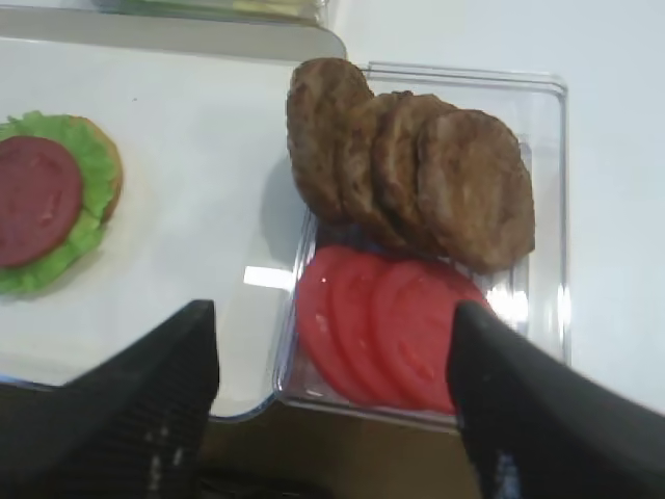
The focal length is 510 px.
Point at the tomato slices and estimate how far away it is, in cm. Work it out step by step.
Location: (390, 326)
Opposite edges: (375, 406), (400, 259)
Size in the image = sqrt((400 - 375)^2 + (406 - 259)^2) = 149 px
True size: about 7.6 cm
Distance = focal length * true size / size in the image = 510 * 7.6 / 149 = 26.0 cm
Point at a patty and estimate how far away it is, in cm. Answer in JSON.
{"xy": [476, 188], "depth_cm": 26.8}
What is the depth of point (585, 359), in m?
0.28
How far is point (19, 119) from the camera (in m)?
0.33
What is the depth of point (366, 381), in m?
0.23
